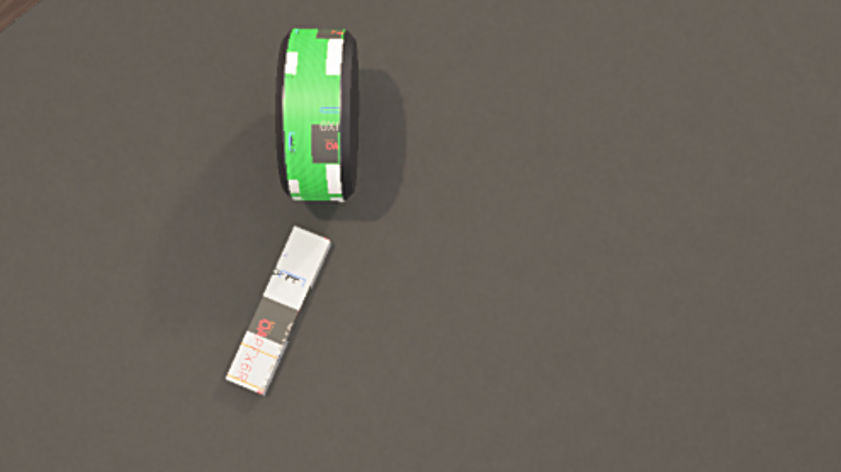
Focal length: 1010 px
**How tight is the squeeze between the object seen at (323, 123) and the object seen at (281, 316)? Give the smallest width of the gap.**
~0.7 in

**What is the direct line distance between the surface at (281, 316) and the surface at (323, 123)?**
~4.3 in

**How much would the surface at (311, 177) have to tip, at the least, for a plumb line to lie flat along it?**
~24°

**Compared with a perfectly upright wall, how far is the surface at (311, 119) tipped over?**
~66°

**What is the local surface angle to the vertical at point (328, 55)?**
~69°

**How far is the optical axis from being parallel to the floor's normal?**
~15°

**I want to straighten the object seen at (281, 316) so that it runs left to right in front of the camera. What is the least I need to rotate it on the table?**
~68°

